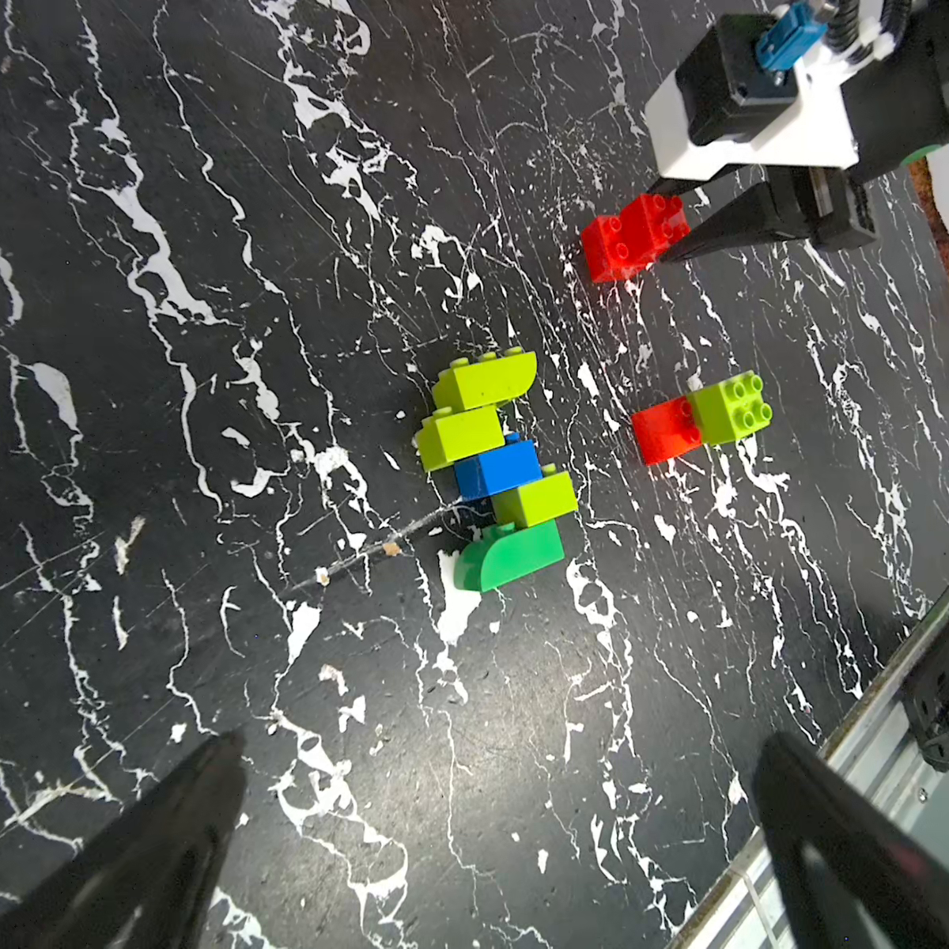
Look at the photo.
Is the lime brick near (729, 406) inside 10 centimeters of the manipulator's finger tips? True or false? False
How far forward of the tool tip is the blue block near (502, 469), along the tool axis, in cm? 15.8
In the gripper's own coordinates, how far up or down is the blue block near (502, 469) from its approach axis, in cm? down: 2.6
